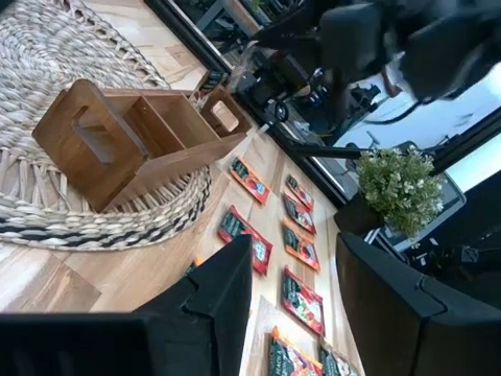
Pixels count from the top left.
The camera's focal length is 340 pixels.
1. how far ahead of the gripper tips is the red strawberry sachet near [302, 302] along its axis
(Unit: centimeters) No need to be exact. Format: JSON
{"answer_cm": 24}
2. Should the hand be moved left or right to match up with the red strawberry sachet near [302, 302]? Format: JSON
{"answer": "right"}
3. Determine the vertical component, in the gripper camera image, of the red strawberry sachet near [302, 302]'s offset from the gripper's pointing line. (Unit: centimeters) No need to be exact. Format: JSON Count down as positive.
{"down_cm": 21}
